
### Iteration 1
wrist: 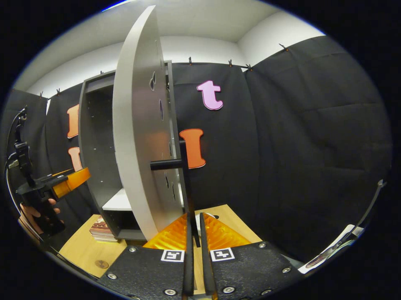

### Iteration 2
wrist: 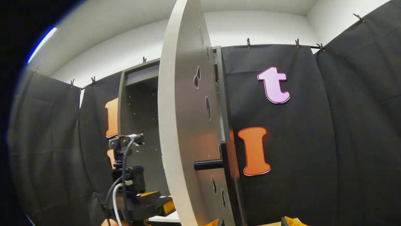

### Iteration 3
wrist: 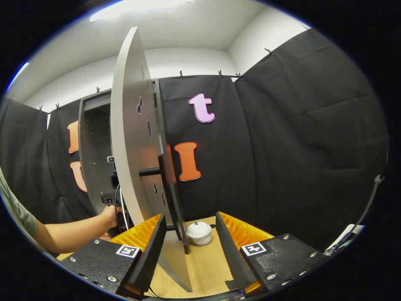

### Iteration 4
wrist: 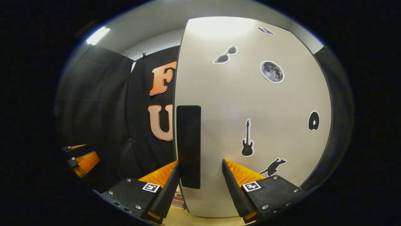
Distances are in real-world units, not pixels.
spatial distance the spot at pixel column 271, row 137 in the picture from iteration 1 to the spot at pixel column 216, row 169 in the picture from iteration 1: 50.4 centimetres.
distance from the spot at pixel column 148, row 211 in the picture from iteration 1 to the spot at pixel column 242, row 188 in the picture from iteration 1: 98.2 centimetres.
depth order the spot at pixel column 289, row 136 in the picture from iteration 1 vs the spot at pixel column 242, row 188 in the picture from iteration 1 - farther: The spot at pixel column 242, row 188 in the picture from iteration 1.
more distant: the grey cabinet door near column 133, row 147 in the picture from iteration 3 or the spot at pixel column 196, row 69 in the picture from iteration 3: The spot at pixel column 196, row 69 in the picture from iteration 3.
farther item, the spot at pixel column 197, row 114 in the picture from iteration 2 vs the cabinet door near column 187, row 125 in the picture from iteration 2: The spot at pixel column 197, row 114 in the picture from iteration 2.
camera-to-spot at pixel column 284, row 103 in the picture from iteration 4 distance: 11.0 centimetres.
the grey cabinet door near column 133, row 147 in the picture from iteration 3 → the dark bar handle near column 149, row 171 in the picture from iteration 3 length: 3.9 centimetres.
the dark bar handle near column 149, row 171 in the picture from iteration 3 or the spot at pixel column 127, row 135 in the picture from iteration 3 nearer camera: The spot at pixel column 127, row 135 in the picture from iteration 3.
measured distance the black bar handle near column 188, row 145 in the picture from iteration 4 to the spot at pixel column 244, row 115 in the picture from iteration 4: 8.6 centimetres.
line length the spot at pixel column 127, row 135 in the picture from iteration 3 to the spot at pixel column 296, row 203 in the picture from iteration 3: 106.6 centimetres.
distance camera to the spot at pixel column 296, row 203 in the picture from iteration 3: 71.4 centimetres.
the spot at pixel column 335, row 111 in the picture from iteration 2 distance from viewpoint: 78.6 centimetres.
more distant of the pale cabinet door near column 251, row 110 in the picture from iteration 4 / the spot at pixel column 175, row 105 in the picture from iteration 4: The spot at pixel column 175, row 105 in the picture from iteration 4.
